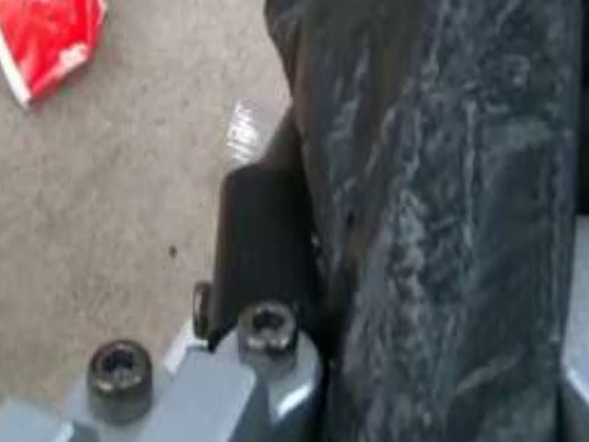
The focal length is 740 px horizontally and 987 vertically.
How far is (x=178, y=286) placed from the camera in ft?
1.691

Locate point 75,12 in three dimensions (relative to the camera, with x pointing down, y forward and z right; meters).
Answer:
(-0.121, 0.562, -0.170)

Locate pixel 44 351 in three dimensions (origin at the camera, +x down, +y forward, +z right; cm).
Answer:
(6.1, 46.5, -15.7)

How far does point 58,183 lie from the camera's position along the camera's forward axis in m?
0.524

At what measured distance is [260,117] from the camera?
0.605 metres

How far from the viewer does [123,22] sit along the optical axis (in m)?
0.617

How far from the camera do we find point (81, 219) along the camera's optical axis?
1.695ft

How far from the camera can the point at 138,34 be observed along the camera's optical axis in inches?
24.26

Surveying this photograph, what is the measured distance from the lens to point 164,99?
591mm

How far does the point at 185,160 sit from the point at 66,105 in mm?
97

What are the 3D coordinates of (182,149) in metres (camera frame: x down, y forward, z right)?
(-0.042, 0.573, -0.087)

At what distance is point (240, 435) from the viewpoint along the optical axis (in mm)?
88

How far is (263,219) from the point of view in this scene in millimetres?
124

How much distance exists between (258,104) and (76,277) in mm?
198
